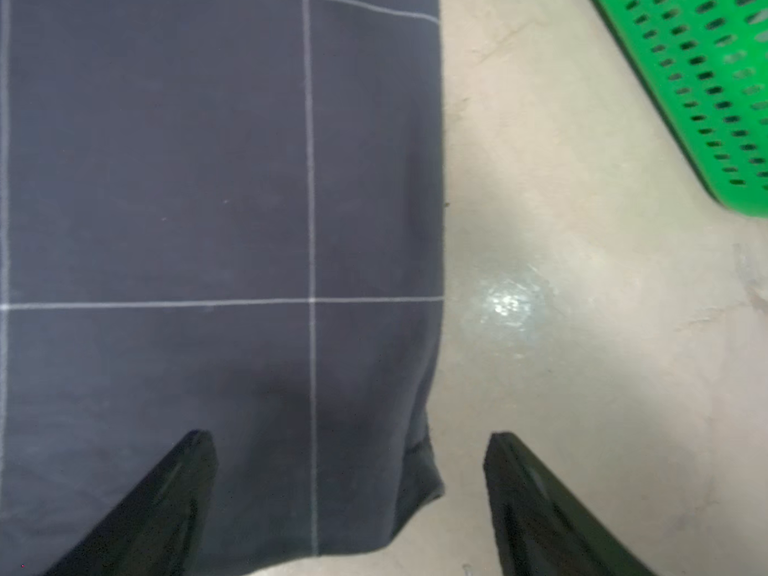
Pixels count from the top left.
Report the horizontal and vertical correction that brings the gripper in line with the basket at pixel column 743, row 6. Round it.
Right: 0.15 m and up: 0.10 m.
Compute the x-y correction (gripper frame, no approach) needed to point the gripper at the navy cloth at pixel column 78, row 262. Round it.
Left: 0.08 m and up: 0.04 m.
